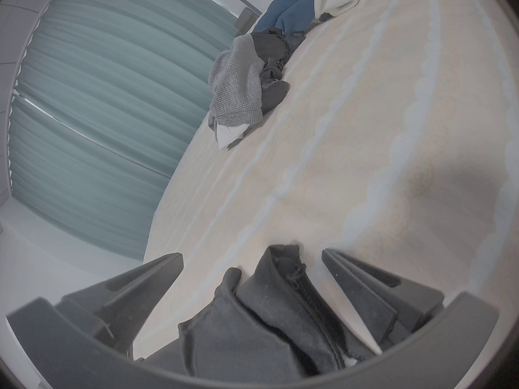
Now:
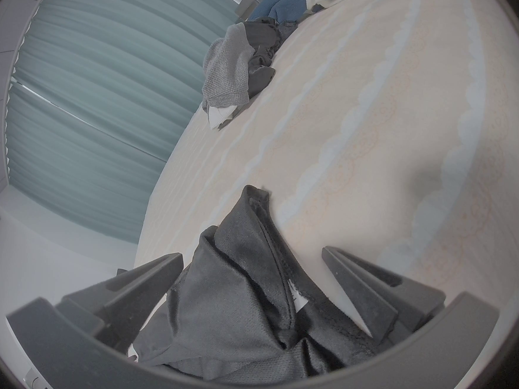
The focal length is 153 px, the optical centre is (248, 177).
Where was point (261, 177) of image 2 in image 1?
[290, 214]
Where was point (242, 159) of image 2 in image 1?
[262, 188]
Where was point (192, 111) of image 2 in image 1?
[195, 126]
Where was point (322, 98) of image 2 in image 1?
[359, 119]
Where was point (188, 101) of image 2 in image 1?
[190, 116]
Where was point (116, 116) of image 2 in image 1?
[118, 132]
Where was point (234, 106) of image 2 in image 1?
[246, 124]
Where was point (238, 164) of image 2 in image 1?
[258, 193]
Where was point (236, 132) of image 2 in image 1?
[250, 153]
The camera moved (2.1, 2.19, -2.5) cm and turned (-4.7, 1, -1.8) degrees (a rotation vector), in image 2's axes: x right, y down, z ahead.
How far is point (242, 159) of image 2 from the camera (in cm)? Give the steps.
Match in image 1: (262, 188)
Lens distortion: small
Without the rotation = (262, 188) rotated by (4.7, -1, 1.8) degrees = (259, 176)
Disparity in x = 259 - 242 = 17 px
Pixels from centre = 259 - 248 = 11 px
Depth = (focal length × move right - pixels from centre × move ahead) / disparity = (153 × 2.1 - 11 × (-2.5)) / 17 = (321.3 - (-27.5)) / 17 = 348.8 / 17 = 20.5 cm
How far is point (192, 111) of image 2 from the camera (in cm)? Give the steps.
Match in image 1: (195, 126)
Lens distortion: too large to triangulate
Estimated depth ≈ 137.1 cm
